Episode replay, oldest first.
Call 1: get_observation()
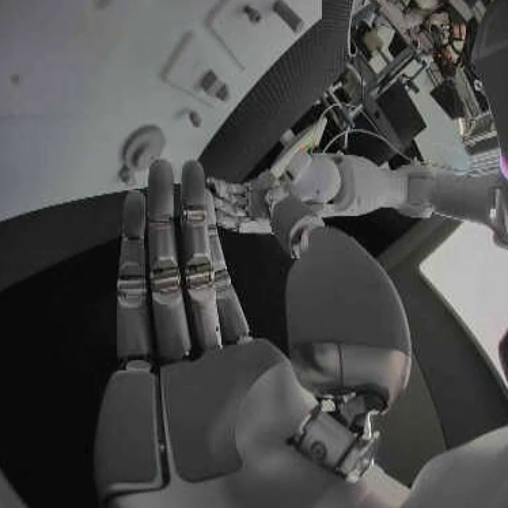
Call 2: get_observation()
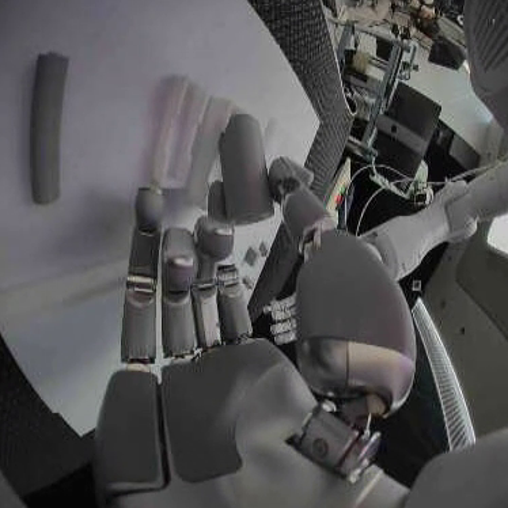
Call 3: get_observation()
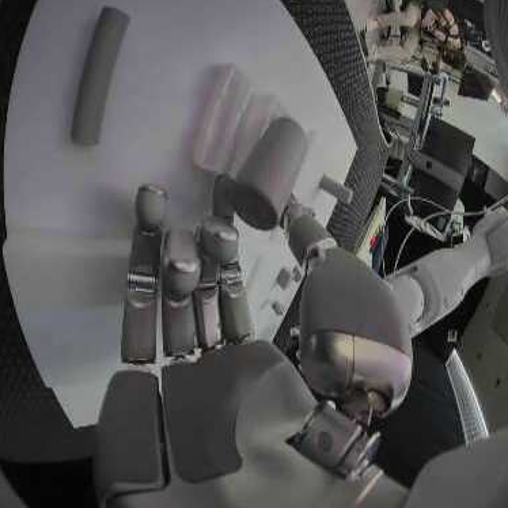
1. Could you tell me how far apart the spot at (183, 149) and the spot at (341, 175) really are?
My estimate is 25.4 cm.
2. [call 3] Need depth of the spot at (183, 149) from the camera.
It's roughly 9.9 cm from the lens.
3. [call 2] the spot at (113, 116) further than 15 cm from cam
nope
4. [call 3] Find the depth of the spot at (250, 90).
Maybe 10.6 cm.
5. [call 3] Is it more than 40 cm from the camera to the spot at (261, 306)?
nope
